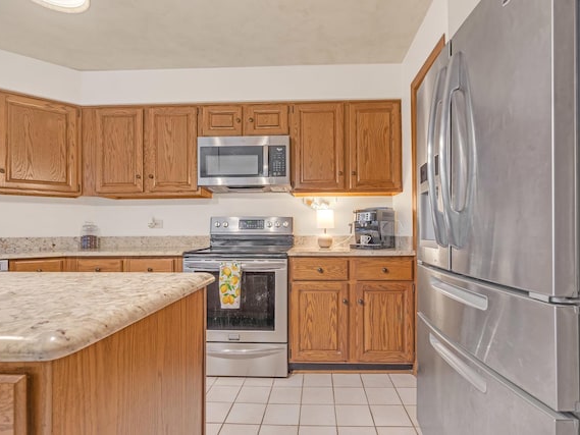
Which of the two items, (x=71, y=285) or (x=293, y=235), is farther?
(x=293, y=235)

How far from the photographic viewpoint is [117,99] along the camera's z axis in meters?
3.01

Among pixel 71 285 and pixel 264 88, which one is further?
pixel 264 88

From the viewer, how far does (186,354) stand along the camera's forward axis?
101 centimetres

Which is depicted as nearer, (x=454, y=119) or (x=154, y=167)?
(x=454, y=119)

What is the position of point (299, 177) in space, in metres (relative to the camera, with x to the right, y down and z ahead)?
(0.08, -0.33, 2.85)

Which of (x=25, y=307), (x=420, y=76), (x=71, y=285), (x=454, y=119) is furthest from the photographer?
(x=420, y=76)

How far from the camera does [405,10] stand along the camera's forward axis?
2.21 metres

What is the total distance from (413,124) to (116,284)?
2.32 metres

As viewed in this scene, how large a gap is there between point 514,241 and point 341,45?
2249 mm

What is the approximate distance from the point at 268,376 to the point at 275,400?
1.11ft

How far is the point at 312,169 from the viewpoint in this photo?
9.35ft

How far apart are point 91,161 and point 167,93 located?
89 centimetres

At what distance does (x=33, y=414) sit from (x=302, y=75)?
114 inches

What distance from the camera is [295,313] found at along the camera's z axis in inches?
99.2

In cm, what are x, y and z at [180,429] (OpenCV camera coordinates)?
(-30, 59, 96)

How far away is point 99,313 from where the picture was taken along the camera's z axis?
596mm

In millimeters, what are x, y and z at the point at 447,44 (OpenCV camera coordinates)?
(580, -636, 1249)

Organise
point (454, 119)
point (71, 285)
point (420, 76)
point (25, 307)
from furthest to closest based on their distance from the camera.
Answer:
1. point (420, 76)
2. point (454, 119)
3. point (71, 285)
4. point (25, 307)

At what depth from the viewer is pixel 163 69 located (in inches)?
118

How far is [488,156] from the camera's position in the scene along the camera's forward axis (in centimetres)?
95

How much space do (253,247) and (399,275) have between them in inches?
49.9

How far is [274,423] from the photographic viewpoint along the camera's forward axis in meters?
1.87
